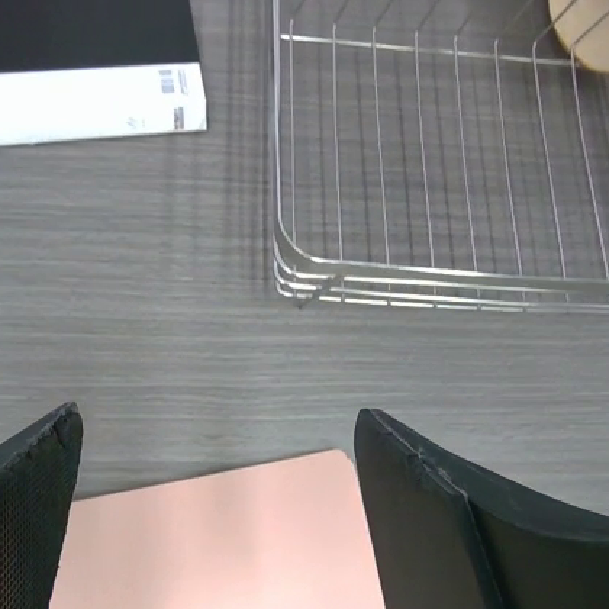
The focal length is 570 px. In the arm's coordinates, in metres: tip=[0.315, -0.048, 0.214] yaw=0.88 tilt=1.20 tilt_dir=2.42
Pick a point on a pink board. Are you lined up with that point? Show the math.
Pink board: at (226, 583)
Spot straight below the gripper: (202, 484)
Offset right in the picture ≈ 0.015 m
Offset up in the picture ≈ -0.054 m
Picture right, in the arm's axes = (cos(yaw), sin(yaw)) = (cos(0.88), sin(0.88)) = (0.637, 0.771)
Picture up, in the arm's axes = (-sin(yaw), cos(yaw)) = (-0.771, 0.637)
Move = offset right × picture right + offset up × picture up = 0.015 × (0.637, 0.771) + (-0.054) × (-0.771, 0.637) = (0.051, -0.023) m
Goal = tip + move = (0.315, -0.048) + (0.051, -0.023) = (0.366, -0.071) m
Length of the move = √(0.051² + (-0.023)²) = 0.056 m
Lined up (within 0.02 m)? 0.056 ≥ 0.02, so no
